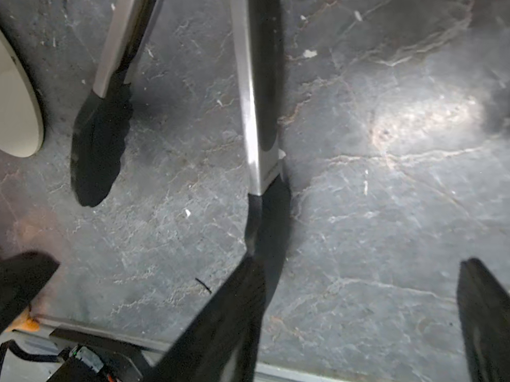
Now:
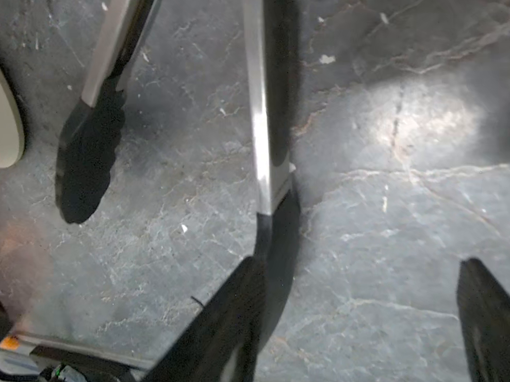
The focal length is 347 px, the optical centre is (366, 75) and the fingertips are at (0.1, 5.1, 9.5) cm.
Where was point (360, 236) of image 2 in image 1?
[345, 218]
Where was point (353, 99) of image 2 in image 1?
[334, 90]
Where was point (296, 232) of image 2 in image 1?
[288, 215]
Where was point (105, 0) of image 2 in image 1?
[114, 1]
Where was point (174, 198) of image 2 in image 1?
[177, 184]
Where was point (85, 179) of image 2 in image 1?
[98, 166]
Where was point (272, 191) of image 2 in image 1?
[261, 173]
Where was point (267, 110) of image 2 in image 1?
[254, 99]
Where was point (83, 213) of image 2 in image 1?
[96, 197]
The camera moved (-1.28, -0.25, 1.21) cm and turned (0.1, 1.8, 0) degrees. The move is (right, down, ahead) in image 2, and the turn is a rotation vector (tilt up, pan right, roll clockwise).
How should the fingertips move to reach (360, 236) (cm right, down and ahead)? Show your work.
In image 1: (345, 218)
Lens distortion: small
With the camera's turn undone = (345, 218) rotated by (-0.1, -1.8, 0) degrees = (334, 219)
Disparity in x = 334 - 360 = -26 px
Pixels from centre = 334 - 366 = -32 px
Depth = (focal length × move right - pixels from centre × move ahead) / disparity = (347 × (-1.28) - (-32) × 1.21) / (-26) = (-444.16 - (-38.72)) / (-26) = -405.44 / (-26) = 15.6 cm
Right of the camera ≈ -0.3 cm
Down from the camera ≈ 6.8 cm
From the fingertips = (right, down, depth) - fingertips = (-0.3, 6.8, 15.6) - (0.1, 5.1, 9.5) = (-0.4, 1.7, 6.1) cm
Between the fingers? no
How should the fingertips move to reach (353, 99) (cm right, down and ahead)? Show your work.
In image 1: (334, 90)
Lens distortion: small
With the camera's turn undone = (334, 90) rotated by (-0.1, -1.8, 0) degrees = (323, 91)
Disparity in x = 323 - 353 = -30 px
Pixels from centre = 323 - 366 = -43 px
Depth = (focal length × move right - pixels from centre × move ahead) / disparity = (347 × (-1.28) - (-43) × 1.21) / (-30) = (-444.16 - (-52.03)) / (-30) = -392.13 / (-30) = 13.1 cm
Right of the camera = (x - centre x) × depth / focal length = (353 - 366) × 13.1 / 347 = -0.5 cm
Down from the camera = (y - centre y) × depth / focal length = (99 - 75) × 13.1 / 347 = 0.9 cm
From the fingertips = (right, down, depth) - fingertips = (-0.5, 0.9, 13.1) - (0.1, 5.1, 9.5) = (-0.6, -4.2, 3.6) cm
Between the fingers? no
